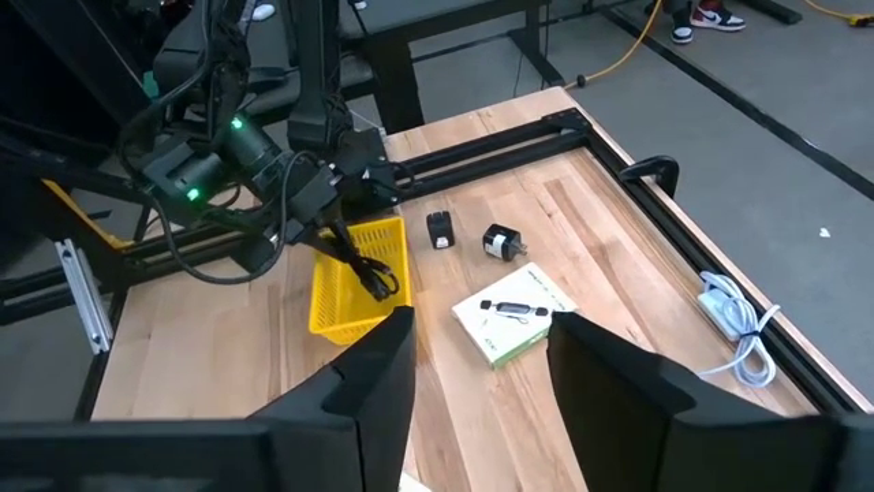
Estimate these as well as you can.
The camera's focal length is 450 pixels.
Input: how do i move the hand so it points straight at the yellow bin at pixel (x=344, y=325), left/right and up/down
Output: Left: 11.9 centimetres, down: 18.7 centimetres.
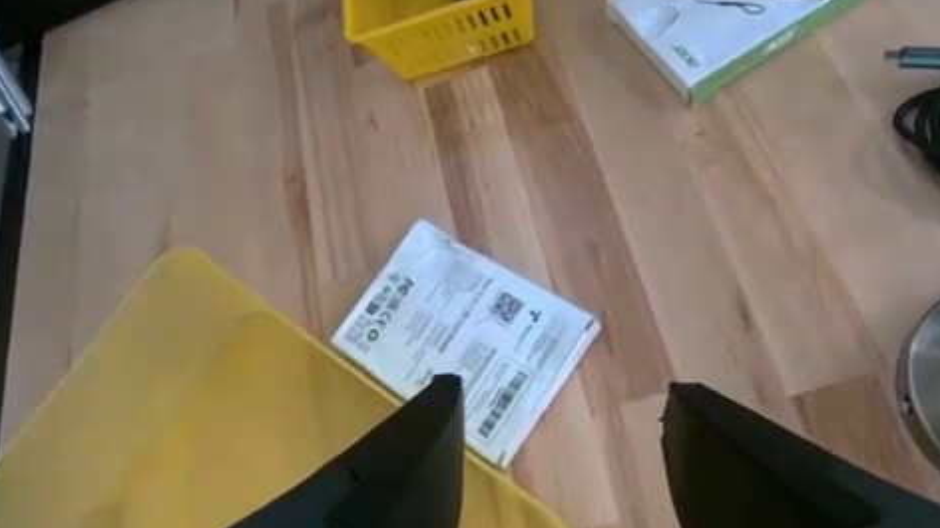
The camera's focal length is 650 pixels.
Input: how do i move the hand so it points straight at the small yellow basket at pixel (x=429, y=30), left/right and up/down
Output: Left: 5.9 centimetres, up: 6.5 centimetres.
